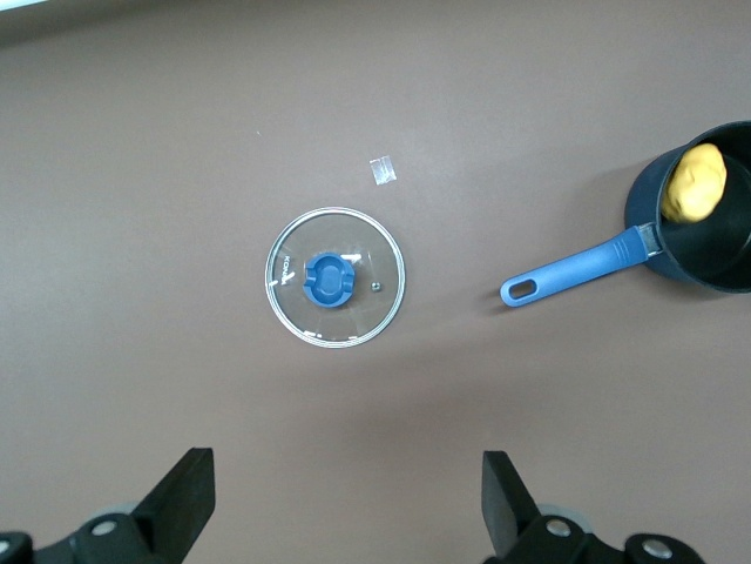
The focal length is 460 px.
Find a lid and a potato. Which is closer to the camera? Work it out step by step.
Lid: pixel (376, 252), depth ~ 55.3 cm
Potato: pixel (692, 183), depth ~ 46.4 cm
Comparison: 46.4 < 55.3
Answer: potato
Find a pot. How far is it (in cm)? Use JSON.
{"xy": [704, 252], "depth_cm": 52.4}
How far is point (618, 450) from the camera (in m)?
0.550
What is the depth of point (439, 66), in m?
0.535
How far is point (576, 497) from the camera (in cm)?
55.7
